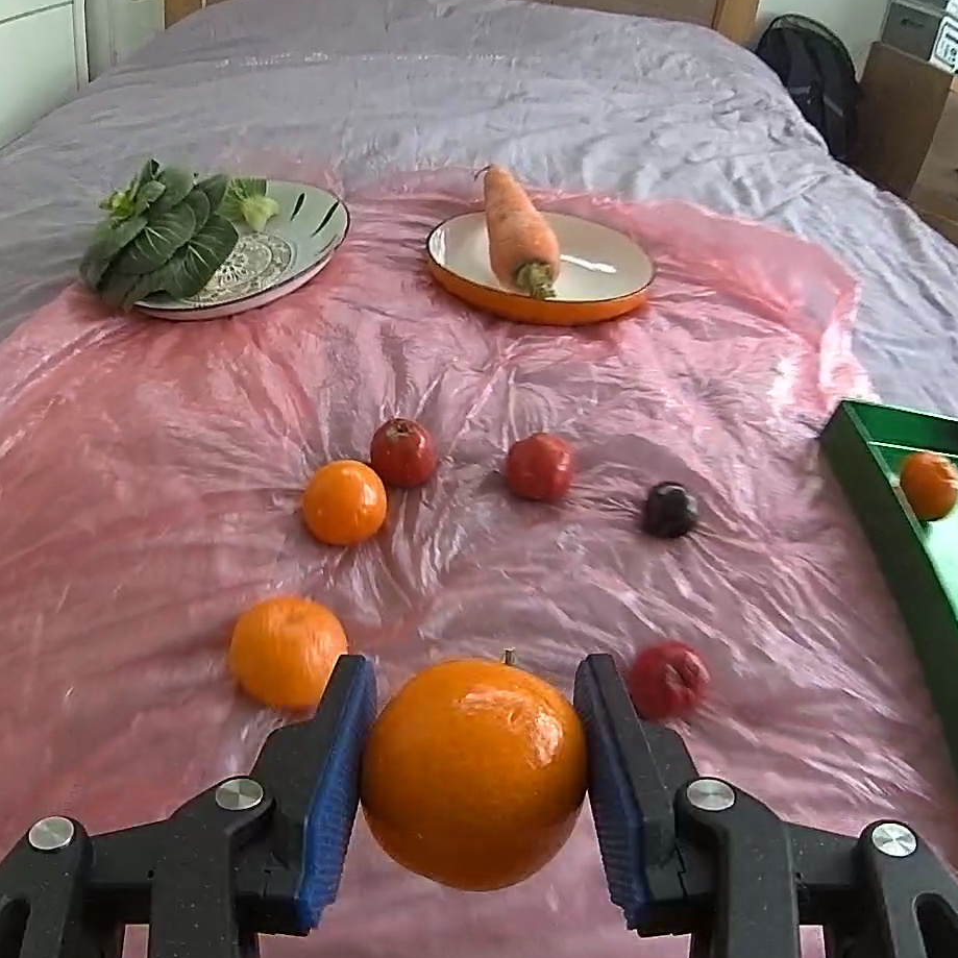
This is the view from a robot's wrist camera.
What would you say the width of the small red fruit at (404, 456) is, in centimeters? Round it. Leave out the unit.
3
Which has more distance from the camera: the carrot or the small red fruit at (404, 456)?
carrot
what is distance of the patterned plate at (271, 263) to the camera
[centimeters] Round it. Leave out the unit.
44
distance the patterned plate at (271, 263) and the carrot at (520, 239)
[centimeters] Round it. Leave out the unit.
19
